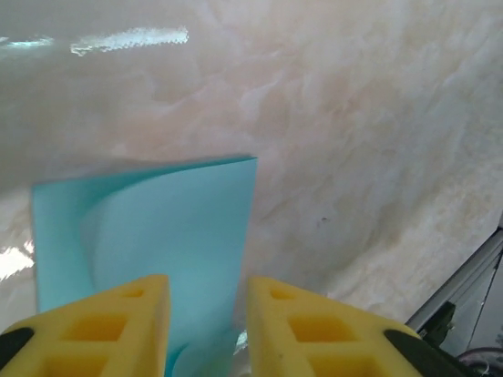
- gripper approach distance the curved sheet at pixel [167, 231] (centimetres): 5
- lateral correction for the curved sheet at pixel [167, 231]: left
